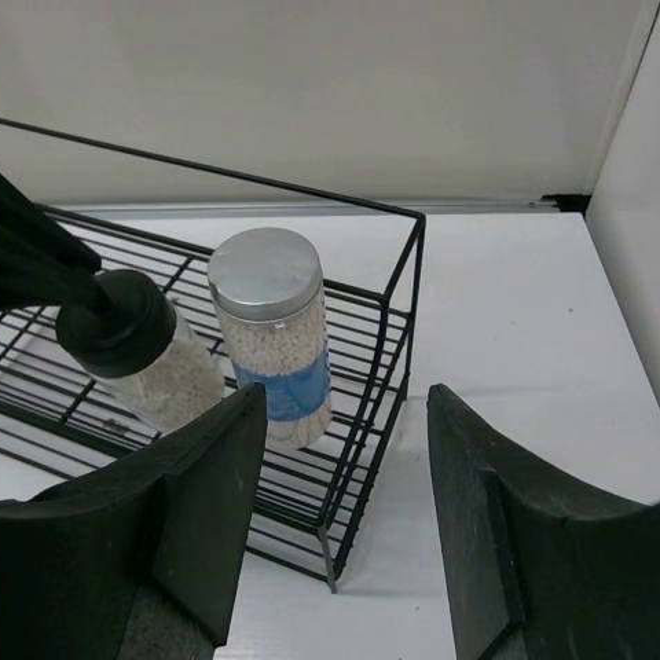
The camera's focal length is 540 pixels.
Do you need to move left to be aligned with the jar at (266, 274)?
Yes
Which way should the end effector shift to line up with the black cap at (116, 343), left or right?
Left
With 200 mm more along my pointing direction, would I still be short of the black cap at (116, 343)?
No
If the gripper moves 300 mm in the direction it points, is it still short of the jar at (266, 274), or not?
No
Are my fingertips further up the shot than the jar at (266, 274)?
No
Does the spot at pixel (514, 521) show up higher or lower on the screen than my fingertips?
Lower
